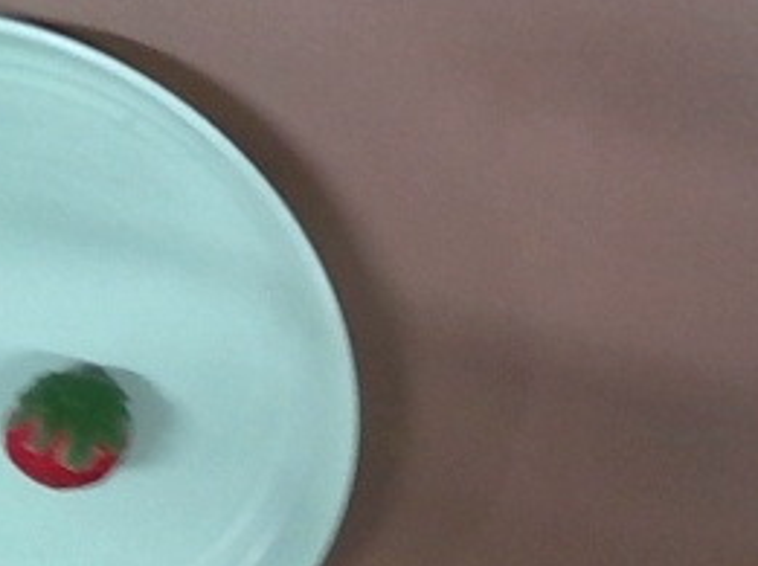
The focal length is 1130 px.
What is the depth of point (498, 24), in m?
0.29
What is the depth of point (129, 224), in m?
0.29
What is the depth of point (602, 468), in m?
0.33
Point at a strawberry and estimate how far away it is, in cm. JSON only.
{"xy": [68, 425], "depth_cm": 28.2}
